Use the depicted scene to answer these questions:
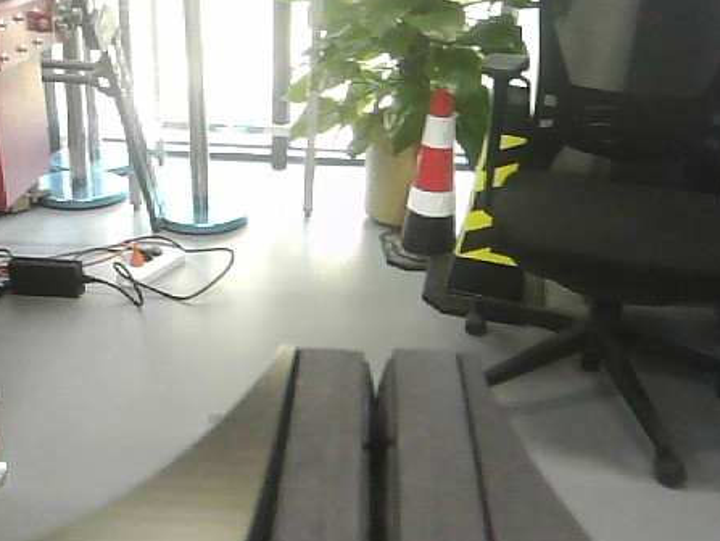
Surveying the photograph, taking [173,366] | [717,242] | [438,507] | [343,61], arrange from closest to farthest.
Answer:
[438,507] < [717,242] < [173,366] < [343,61]

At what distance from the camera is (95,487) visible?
4.623ft

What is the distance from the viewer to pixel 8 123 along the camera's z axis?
1408 millimetres

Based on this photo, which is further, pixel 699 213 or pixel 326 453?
pixel 699 213

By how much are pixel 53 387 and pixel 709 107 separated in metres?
1.49

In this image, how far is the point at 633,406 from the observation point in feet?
5.21

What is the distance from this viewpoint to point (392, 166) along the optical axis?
2.43 m

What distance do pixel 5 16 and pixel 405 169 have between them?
1342 mm

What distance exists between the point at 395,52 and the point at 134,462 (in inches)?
48.34

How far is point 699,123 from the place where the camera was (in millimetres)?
1675

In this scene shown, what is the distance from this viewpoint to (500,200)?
5.064 feet

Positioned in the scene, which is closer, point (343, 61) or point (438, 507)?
point (438, 507)

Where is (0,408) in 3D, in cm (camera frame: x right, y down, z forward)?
(-71.0, 27.2, 160.0)

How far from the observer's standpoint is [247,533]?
2.92 inches

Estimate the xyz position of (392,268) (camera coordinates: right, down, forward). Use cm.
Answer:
(9.3, -0.7, 229.3)

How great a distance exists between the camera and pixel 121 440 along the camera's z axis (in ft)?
5.02

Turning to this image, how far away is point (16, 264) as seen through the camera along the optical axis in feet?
6.49

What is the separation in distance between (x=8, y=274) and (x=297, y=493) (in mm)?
2083

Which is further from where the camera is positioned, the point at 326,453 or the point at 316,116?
the point at 316,116

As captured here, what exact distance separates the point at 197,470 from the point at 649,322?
7.091 ft

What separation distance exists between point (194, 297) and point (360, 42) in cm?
82.2

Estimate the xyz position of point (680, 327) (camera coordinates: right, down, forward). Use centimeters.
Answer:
(83.0, 14.7, 208.0)

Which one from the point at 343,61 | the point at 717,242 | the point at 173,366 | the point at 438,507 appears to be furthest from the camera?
the point at 343,61
